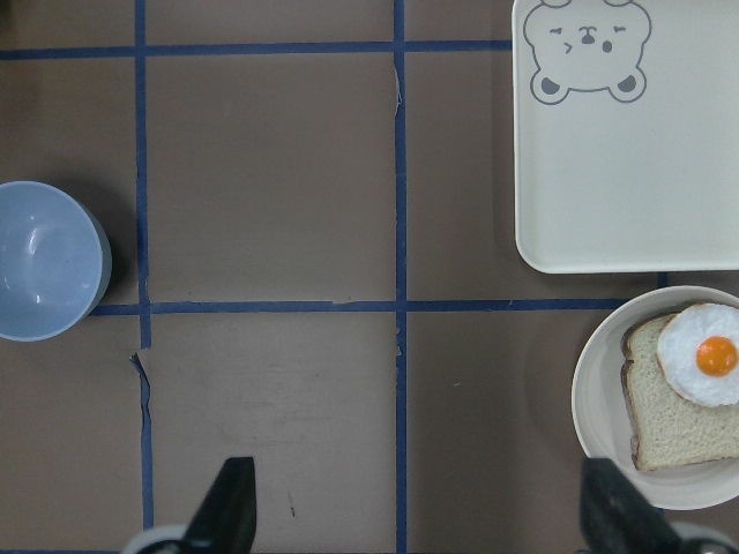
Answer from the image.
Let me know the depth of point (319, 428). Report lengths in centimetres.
50.5
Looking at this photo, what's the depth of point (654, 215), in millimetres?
485
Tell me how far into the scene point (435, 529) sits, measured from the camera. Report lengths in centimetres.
51.2
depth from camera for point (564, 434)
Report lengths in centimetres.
50.7
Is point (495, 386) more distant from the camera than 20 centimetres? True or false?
true
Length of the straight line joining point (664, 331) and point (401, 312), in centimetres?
22.5
